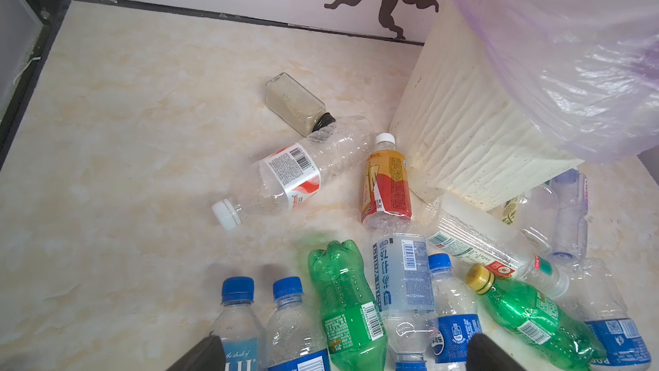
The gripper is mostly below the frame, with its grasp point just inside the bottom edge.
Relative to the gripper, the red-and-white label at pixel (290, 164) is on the left.
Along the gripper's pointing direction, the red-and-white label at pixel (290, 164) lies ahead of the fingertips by 221 mm.
